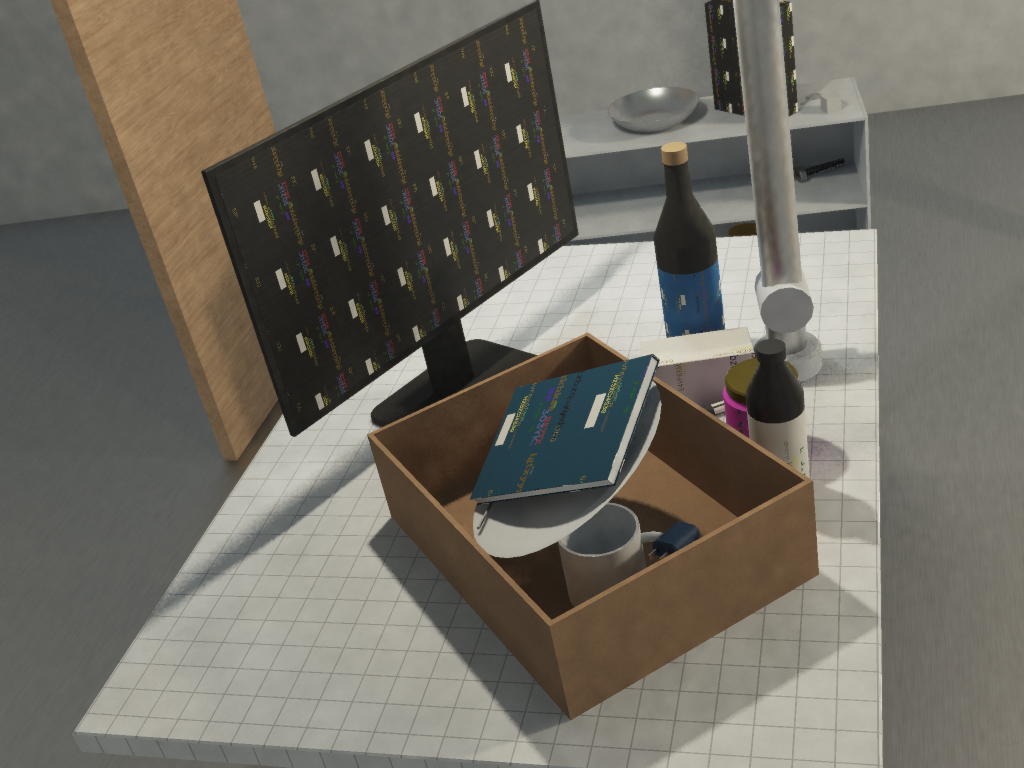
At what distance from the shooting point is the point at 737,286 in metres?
1.766

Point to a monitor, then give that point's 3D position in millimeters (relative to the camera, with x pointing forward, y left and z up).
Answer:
[399,221], at (1483, 135, 195)

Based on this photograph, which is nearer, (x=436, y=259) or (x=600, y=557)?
(x=600, y=557)

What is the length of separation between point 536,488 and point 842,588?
31.9 cm

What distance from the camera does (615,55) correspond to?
3922mm

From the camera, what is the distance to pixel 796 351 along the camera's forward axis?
152.9cm

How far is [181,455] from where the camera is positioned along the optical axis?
2.964 m

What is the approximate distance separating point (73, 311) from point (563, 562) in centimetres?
291.1

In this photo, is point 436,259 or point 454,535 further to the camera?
point 436,259

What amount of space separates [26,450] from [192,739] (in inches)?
83.43

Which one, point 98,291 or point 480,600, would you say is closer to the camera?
point 480,600

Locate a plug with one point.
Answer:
[674,539]

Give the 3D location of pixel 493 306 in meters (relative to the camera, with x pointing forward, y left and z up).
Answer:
(1.848, 0.028, 0.116)

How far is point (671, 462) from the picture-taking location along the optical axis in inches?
56.20

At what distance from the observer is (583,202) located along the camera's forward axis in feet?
8.263

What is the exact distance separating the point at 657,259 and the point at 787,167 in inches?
8.08

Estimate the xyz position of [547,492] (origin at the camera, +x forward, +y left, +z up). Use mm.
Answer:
(1258, -36, -110)

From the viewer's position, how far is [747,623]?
1.208 metres

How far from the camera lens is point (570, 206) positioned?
172.3cm
